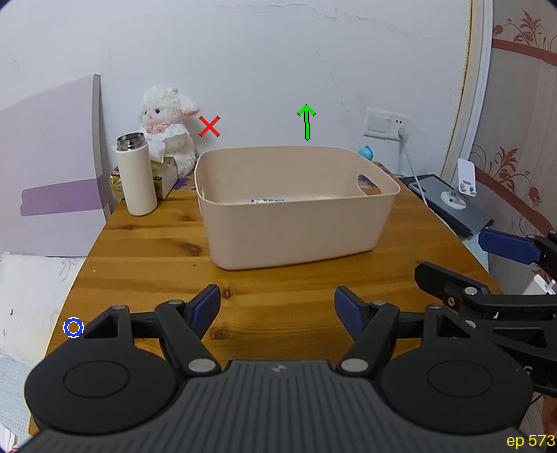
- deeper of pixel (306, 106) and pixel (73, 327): pixel (306, 106)
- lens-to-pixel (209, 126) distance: 67.0cm
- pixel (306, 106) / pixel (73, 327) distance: 73.5cm
